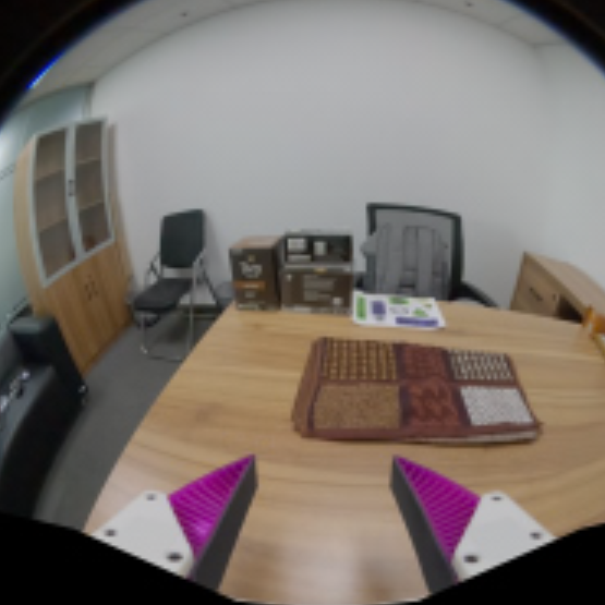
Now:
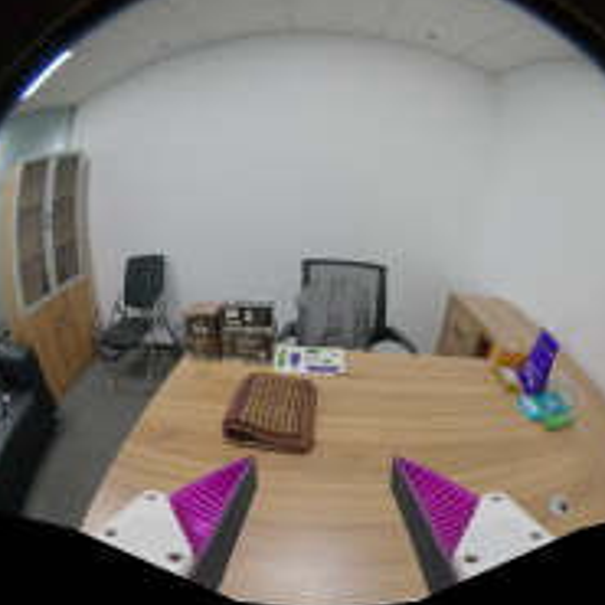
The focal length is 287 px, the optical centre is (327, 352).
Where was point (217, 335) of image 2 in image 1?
[275, 276]
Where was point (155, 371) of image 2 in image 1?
[194, 335]
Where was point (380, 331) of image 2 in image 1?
[457, 288]
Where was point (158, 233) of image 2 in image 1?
[196, 188]
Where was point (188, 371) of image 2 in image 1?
[233, 325]
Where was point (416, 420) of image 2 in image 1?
[540, 392]
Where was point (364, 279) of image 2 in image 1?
[439, 227]
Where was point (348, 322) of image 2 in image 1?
[425, 273]
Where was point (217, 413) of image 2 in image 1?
[277, 382]
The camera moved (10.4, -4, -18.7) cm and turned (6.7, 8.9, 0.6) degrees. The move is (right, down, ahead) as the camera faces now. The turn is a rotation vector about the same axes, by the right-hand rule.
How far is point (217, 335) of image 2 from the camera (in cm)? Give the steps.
Match in image 1: (275, 276)
Lens distortion: too large to triangulate
Depth ≈ 73.2 cm
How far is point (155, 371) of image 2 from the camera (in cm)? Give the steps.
Match in image 1: (194, 335)
Lens distortion: too large to triangulate
Depth ≈ 186.3 cm
